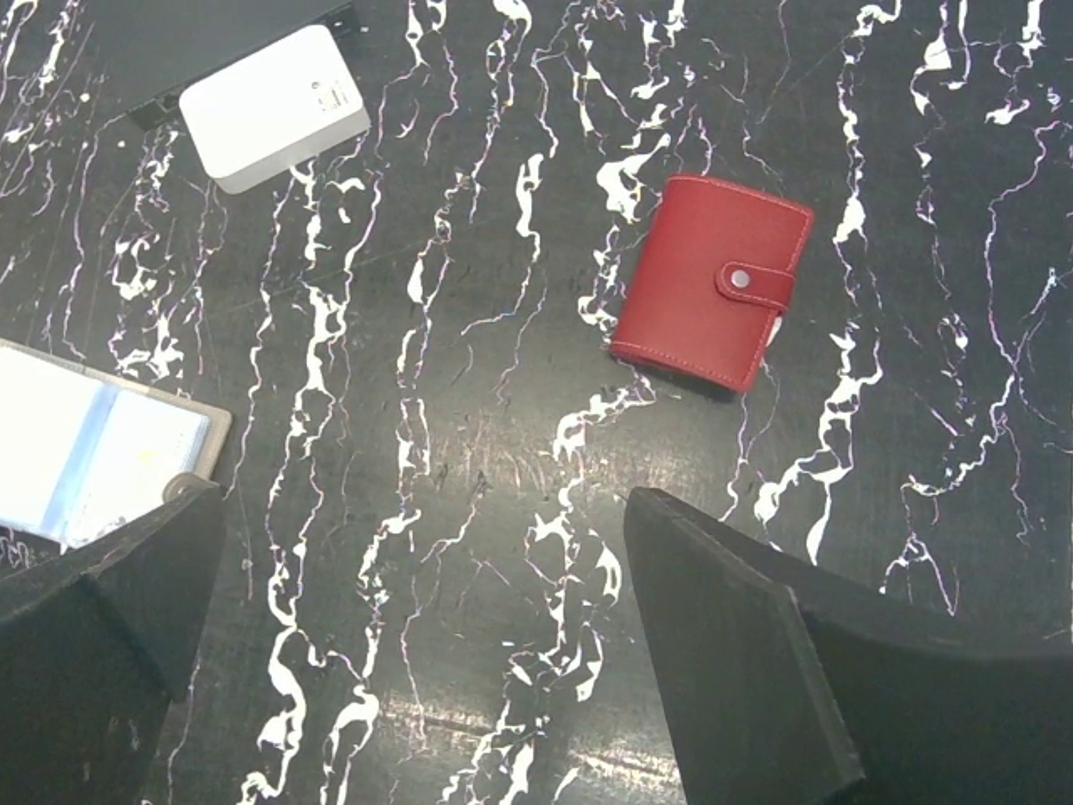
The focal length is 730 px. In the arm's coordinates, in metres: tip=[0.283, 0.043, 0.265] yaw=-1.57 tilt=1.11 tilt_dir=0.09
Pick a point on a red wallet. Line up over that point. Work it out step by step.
Red wallet: at (715, 280)
Where the gripper would land: (503, 551)
Offset right in the picture ~ 0.116 m
Offset up in the picture ~ 0.134 m
Picture right, in the arm's axes = (cos(yaw), sin(yaw)) = (cos(-1.57), sin(-1.57)) = (0.001, -1.000)
Picture up, in the arm's axes = (-sin(yaw), cos(yaw)) = (1.000, 0.001)
Move = offset right * picture right + offset up * picture up = 0.116 * (0.001, -1.000) + 0.134 * (1.000, 0.001) = (0.134, -0.116) m
New position = tip + move = (0.283, 0.043) + (0.134, -0.116) = (0.417, -0.073) m
Distance to move = sqrt(0.134**2 + (-0.116)**2) = 0.177 m
Already lined up (within 0.02 m)? 0.177 >= 0.02, so no
